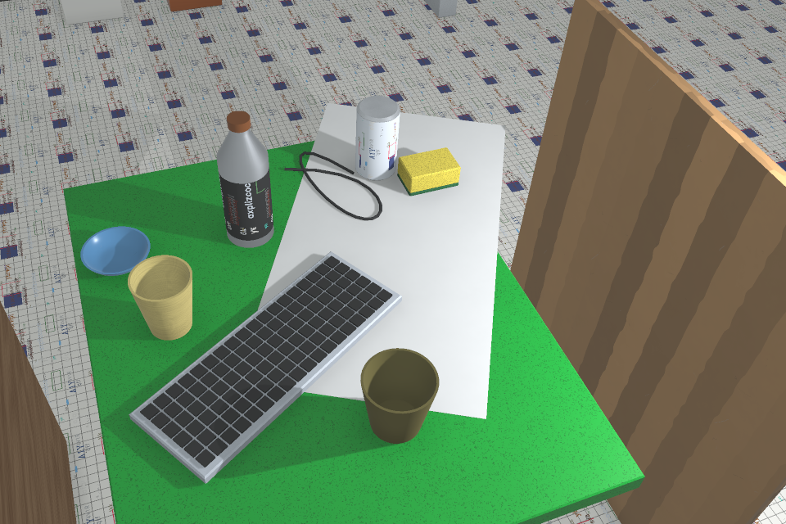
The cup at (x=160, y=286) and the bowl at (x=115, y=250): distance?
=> Going straight from the cup at (x=160, y=286) to the bowl at (x=115, y=250) covers 13.9 cm.
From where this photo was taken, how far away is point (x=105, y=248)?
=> In camera coordinates, point (x=105, y=248) has a depth of 112.0 cm.
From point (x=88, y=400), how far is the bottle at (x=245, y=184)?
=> The vector from point (x=88, y=400) to the bottle at (x=245, y=184) has a length of 92.0 cm.
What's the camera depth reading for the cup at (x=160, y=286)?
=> Seen from the camera, the cup at (x=160, y=286) lies at a depth of 102.7 cm.
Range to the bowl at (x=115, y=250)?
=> Measured from the camera, the bowl at (x=115, y=250) is 111.9 cm away.
